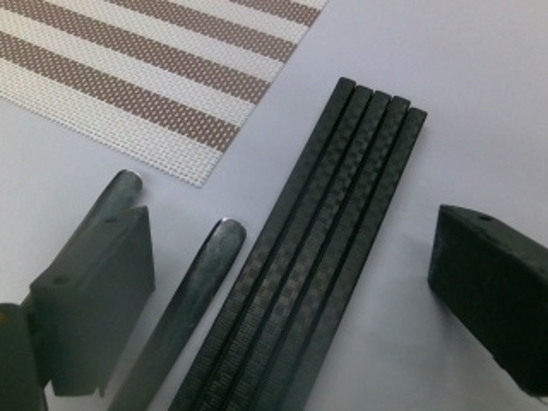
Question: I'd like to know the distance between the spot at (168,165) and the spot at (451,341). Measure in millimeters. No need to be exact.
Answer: 95

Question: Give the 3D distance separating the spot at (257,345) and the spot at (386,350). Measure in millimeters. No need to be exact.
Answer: 33

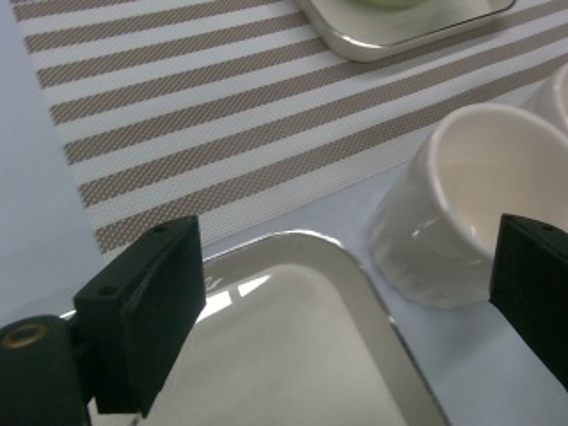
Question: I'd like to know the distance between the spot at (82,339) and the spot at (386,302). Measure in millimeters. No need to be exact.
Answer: 130

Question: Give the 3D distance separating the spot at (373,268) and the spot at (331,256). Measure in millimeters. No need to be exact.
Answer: 29

